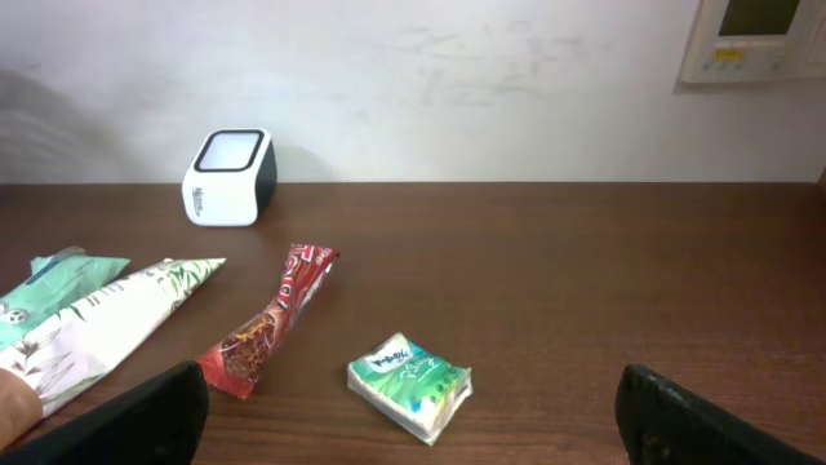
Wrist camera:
**What is the Euclidean distance from the gripper fingertips to the teal packet located at (414, 386)?
A) 11 centimeters
B) 19 centimeters**
B

**How much space is there between your fingertips and the snack located at (234, 361)?
A) 12 centimeters
B) 25 centimeters**
B

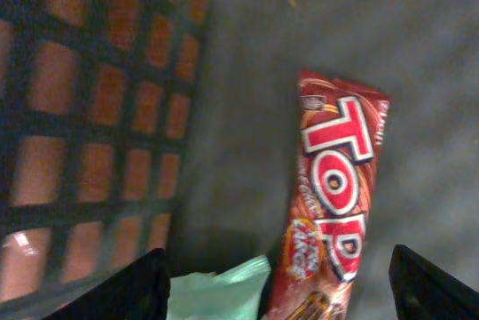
**What is the Euclidean distance from the gripper fingertips to the teal packet located at (210, 297)?
A) 5 centimeters
B) 8 centimeters**
B

**How much space is there between your fingertips and the wrapper located at (344, 107)?
A) 9 centimeters
B) 6 centimeters
C) 4 centimeters
D) 13 centimeters**
A

